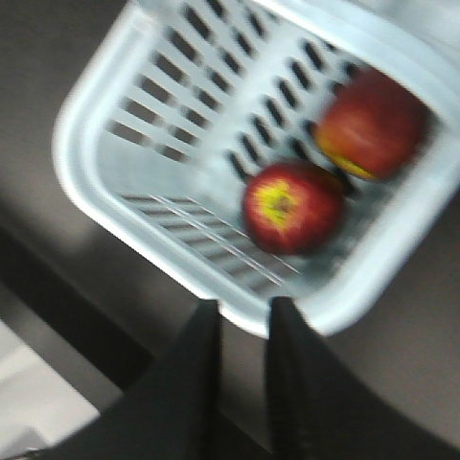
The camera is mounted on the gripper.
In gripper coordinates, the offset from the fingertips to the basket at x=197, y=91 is 2.9 centimetres left, 3.2 centimetres up and 25.3 centimetres forward.
